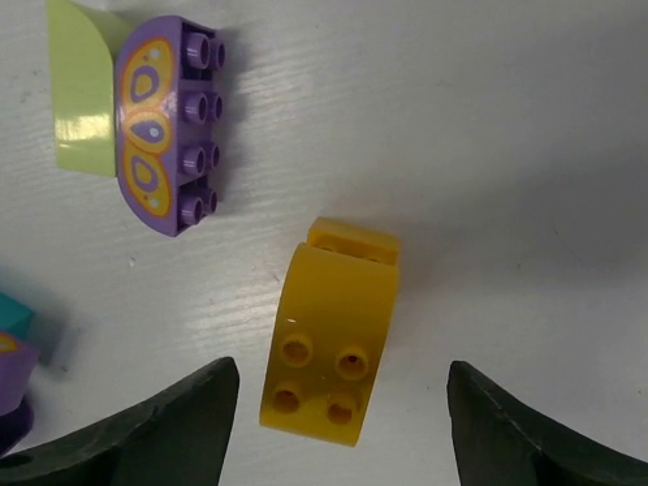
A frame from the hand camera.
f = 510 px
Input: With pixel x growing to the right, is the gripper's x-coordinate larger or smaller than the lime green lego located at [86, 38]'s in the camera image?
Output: larger
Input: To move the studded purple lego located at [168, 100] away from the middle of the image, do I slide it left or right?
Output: left
